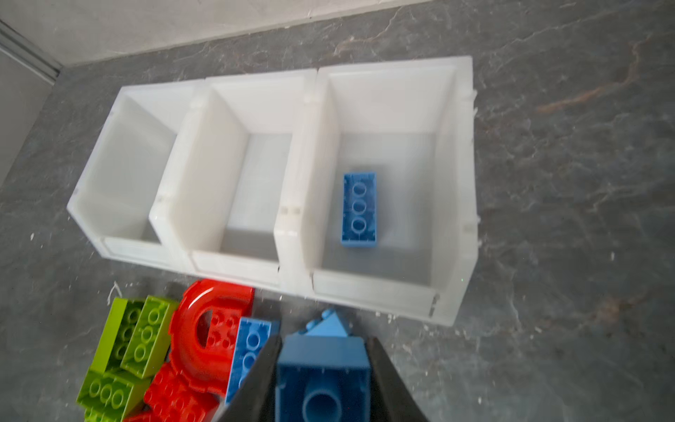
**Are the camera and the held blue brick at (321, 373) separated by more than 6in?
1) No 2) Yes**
1) No

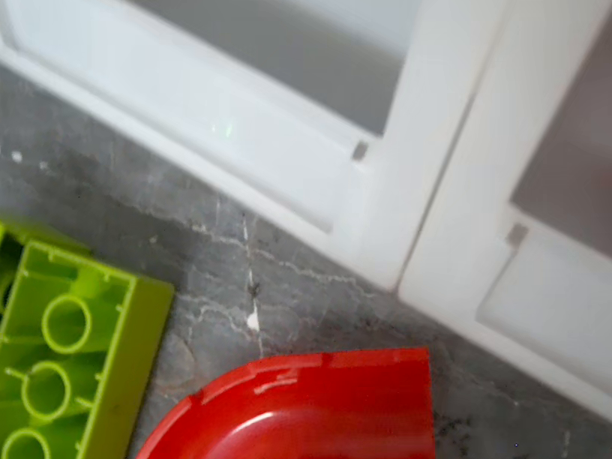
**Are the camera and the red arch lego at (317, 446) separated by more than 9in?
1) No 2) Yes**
1) No

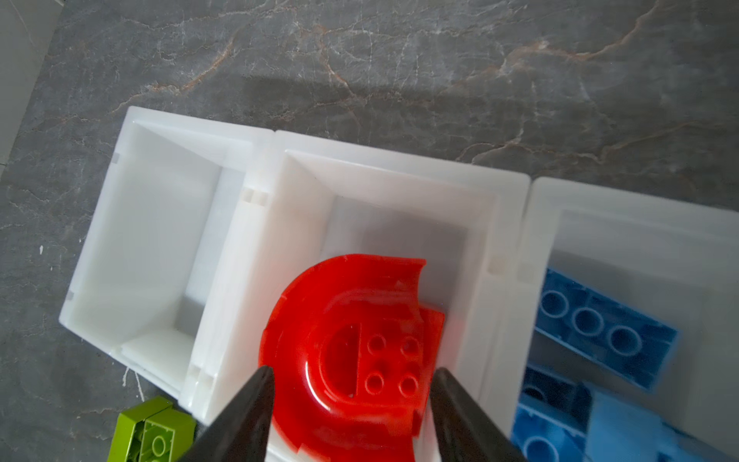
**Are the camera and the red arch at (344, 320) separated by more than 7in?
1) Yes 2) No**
2) No

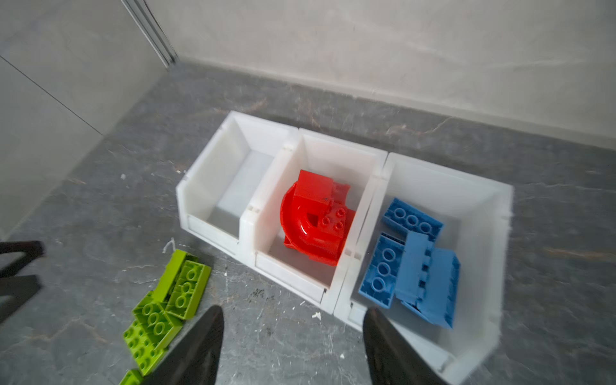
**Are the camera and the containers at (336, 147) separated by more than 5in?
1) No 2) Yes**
2) Yes

